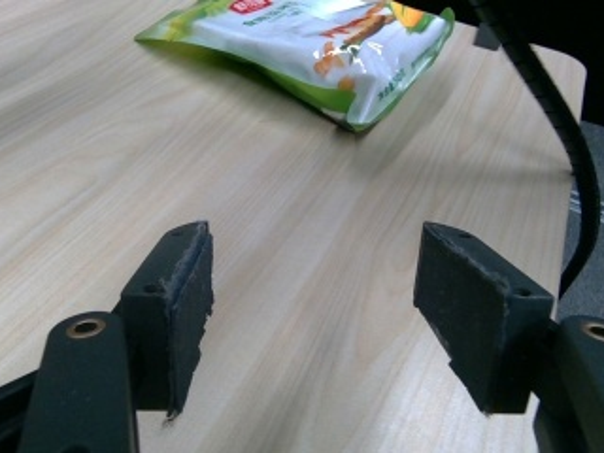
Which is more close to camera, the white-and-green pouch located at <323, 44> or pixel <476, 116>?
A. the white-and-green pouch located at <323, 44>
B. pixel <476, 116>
A

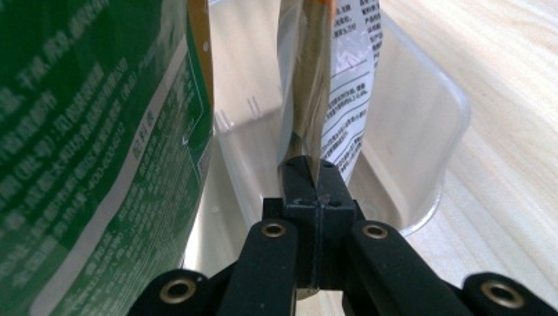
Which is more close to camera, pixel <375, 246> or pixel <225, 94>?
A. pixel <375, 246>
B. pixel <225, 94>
A

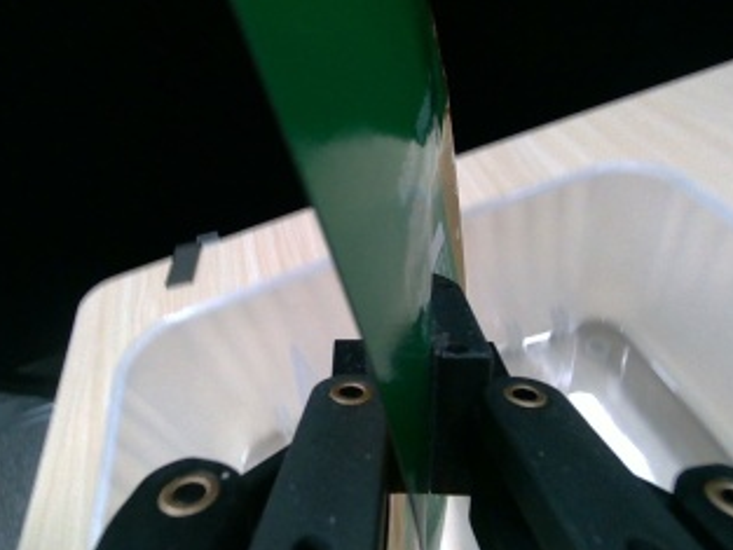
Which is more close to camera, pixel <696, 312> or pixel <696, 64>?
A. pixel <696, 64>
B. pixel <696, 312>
B

